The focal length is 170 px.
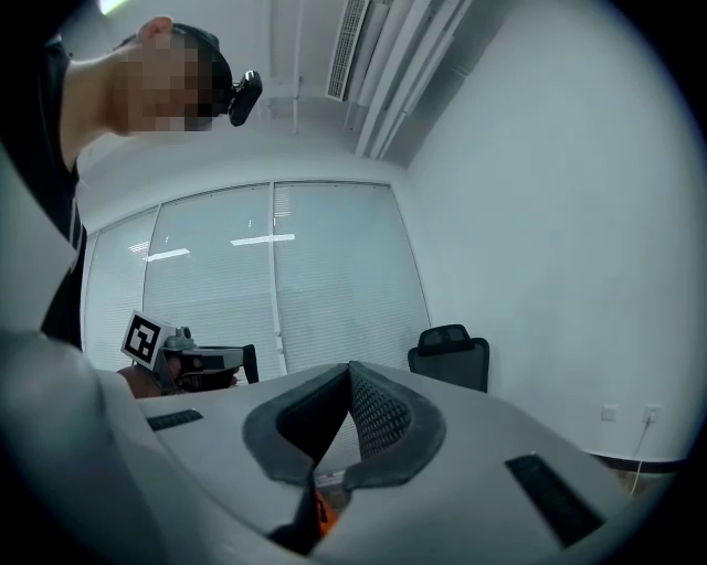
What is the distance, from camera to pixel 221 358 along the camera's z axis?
0.193 metres

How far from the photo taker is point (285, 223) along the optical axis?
3.813 ft

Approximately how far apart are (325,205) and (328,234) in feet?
0.898

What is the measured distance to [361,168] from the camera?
1.488 m

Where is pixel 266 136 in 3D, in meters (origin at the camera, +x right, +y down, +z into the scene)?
(-0.933, -1.560, 1.365)

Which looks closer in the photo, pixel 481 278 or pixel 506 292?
pixel 506 292

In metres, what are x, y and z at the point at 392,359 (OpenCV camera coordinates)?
(0.279, 0.557, 1.080)

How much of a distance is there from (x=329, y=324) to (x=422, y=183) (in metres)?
1.566

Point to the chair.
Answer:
(452, 354)

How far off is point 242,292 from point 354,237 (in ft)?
2.889

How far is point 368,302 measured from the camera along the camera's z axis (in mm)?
1149

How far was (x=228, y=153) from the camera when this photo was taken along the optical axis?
47.70 inches

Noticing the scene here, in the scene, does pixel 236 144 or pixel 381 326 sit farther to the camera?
pixel 236 144

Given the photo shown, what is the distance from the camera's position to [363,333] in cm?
108.4

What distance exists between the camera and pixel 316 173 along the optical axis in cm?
134.8

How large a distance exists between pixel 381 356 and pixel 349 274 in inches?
24.25

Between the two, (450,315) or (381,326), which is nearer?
(381,326)

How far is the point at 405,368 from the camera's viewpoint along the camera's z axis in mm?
1083
